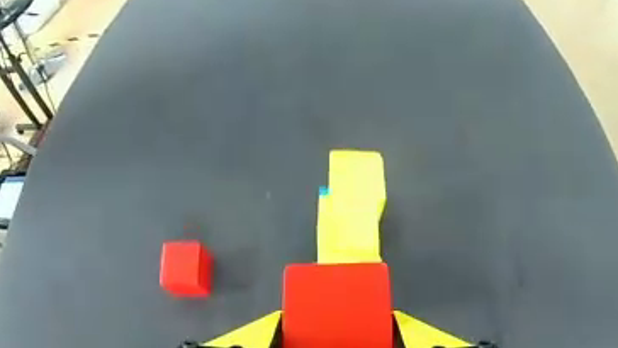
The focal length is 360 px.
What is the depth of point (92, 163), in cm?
29.1
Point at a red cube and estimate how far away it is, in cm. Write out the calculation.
Location: (337, 304)
Edges: (283, 317), (392, 315)
Span in the image = sqrt((392 - 283)^2 + (317 - 315)^2) = 109 px
Real span: about 3.1 cm
Distance = focal length * real span / span in the image = 360 * 3.1 / 109 = 10.2 cm
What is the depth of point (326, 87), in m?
0.357
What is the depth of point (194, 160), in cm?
30.1
